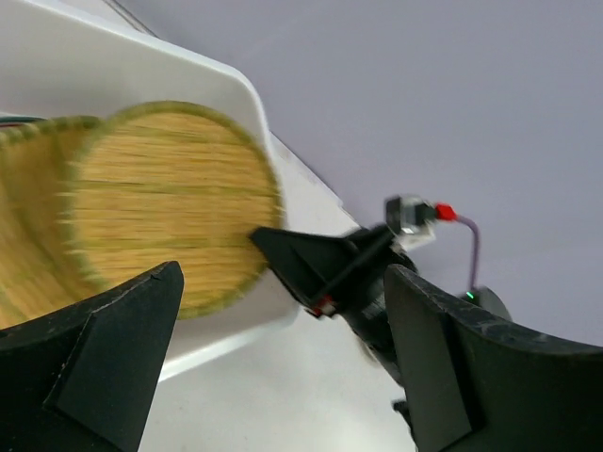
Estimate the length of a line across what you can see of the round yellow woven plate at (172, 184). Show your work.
Real size ≈ 14.3 cm
Edges: (73, 172), (250, 232)
Size in the image = √((250 - 73)² + (232 - 172)²) = 187 px
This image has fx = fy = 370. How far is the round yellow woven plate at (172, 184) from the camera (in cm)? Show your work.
Distance from the camera = focal length × real size / size in the image = 370 × 14.3 / 187 = 28.3 cm
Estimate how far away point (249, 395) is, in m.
0.519
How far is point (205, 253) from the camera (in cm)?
30.7
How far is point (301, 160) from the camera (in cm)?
76.9
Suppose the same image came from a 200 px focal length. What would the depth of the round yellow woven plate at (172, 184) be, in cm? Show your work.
Distance from the camera = focal length × real size / size in the image = 200 × 14.3 / 187 = 15.3 cm
